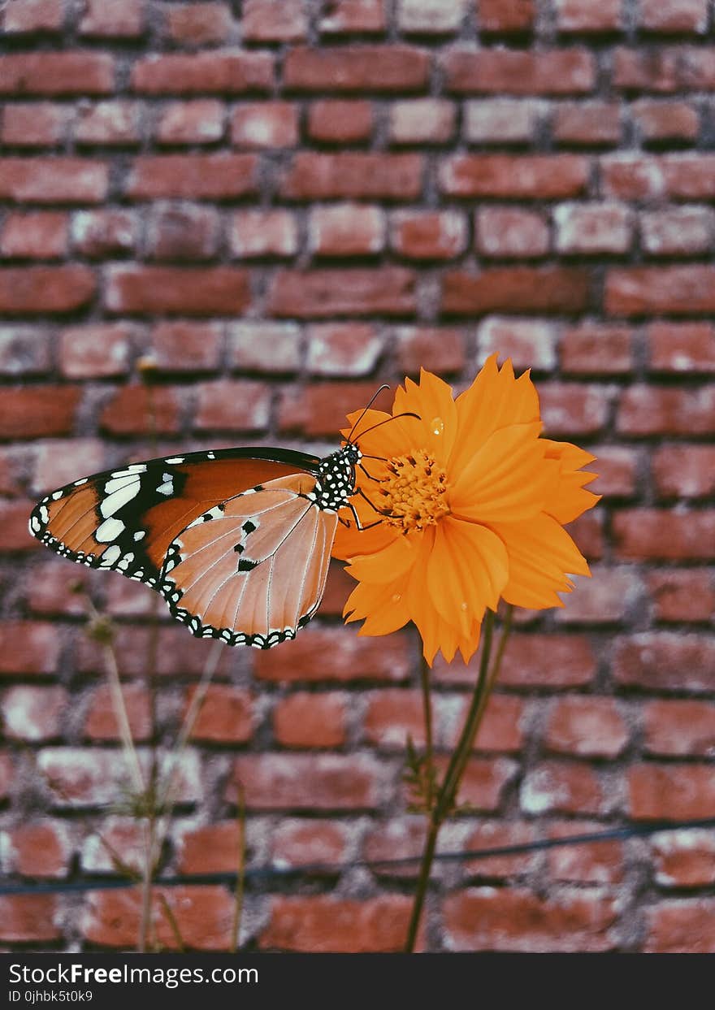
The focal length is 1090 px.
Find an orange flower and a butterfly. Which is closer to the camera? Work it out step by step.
Orange flower: pixel (461, 509), depth ~ 14.3 cm
Butterfly: pixel (214, 532), depth ~ 17.1 cm
Depths: 14.3 < 17.1
Closer: orange flower
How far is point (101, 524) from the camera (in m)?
0.175
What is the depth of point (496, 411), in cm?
13.7
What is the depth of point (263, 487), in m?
0.167
